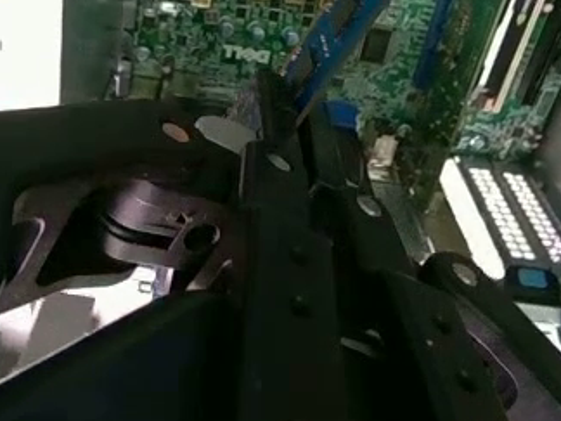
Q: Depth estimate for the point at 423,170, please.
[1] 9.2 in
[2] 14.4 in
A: [2]
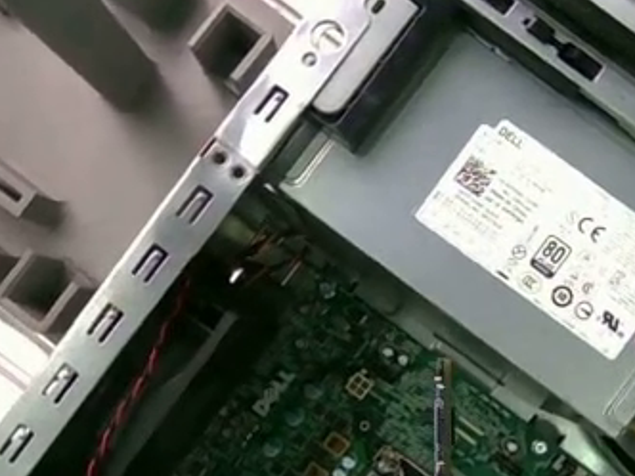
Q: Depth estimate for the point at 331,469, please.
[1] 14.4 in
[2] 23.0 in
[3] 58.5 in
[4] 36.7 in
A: [1]
